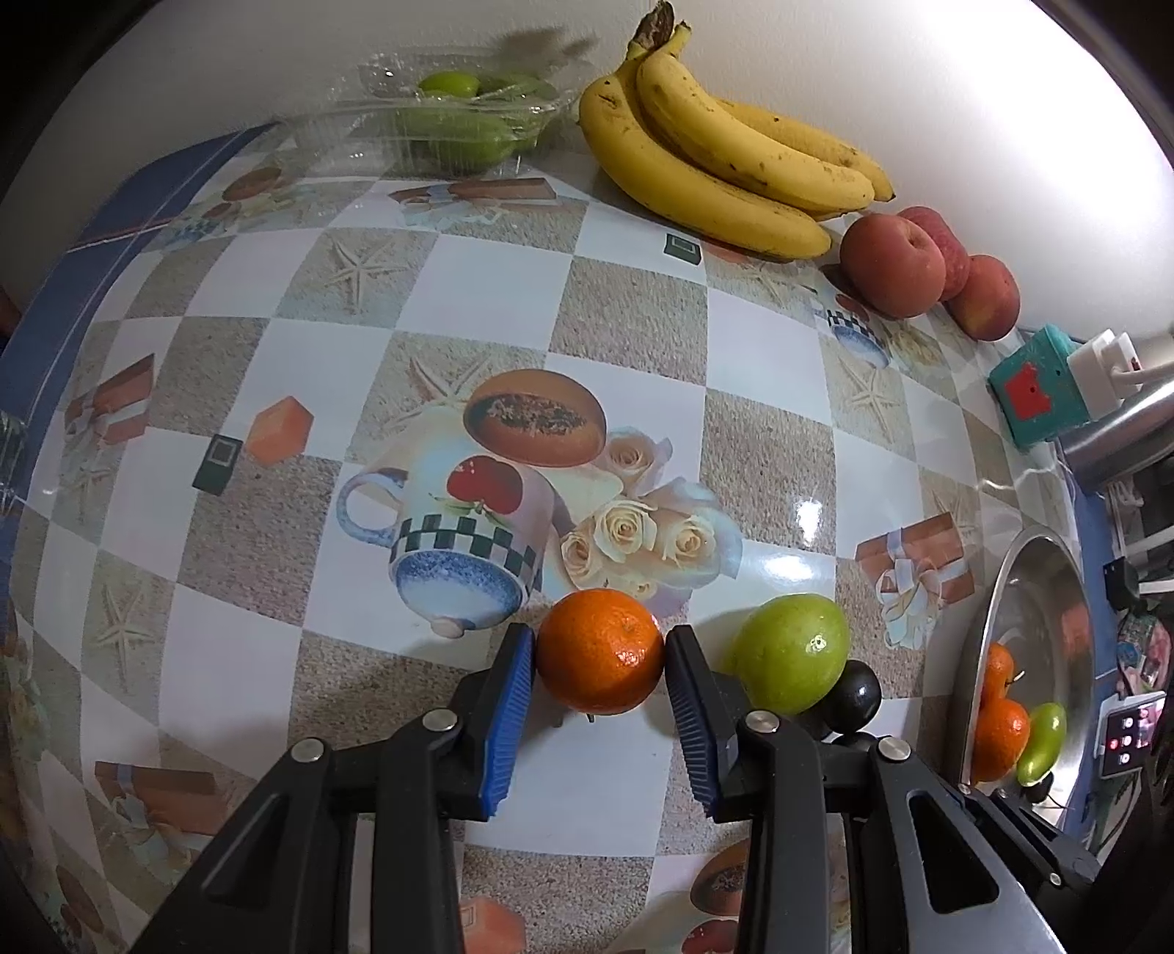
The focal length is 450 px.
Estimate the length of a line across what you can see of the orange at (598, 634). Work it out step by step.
Real span ≈ 3.5 cm
Opposite edges: (595, 588), (604, 715)
Span in pixels = √((604 - 595)² + (715 - 588)²) = 127 px
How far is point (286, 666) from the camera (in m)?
0.123
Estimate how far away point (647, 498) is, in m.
0.165
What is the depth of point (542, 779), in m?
0.130
